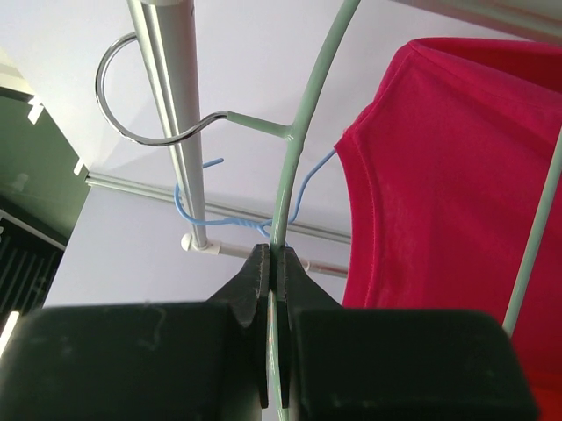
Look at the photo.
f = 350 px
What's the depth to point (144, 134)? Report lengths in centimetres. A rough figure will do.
approx. 73 cm
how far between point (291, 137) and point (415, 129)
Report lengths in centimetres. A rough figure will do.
approx. 21 cm
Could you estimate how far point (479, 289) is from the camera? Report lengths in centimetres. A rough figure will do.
approx. 33 cm
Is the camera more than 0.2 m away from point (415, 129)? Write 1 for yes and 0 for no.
1
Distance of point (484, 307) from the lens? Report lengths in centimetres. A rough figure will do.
approx. 33 cm
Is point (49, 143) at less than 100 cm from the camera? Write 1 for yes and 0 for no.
0
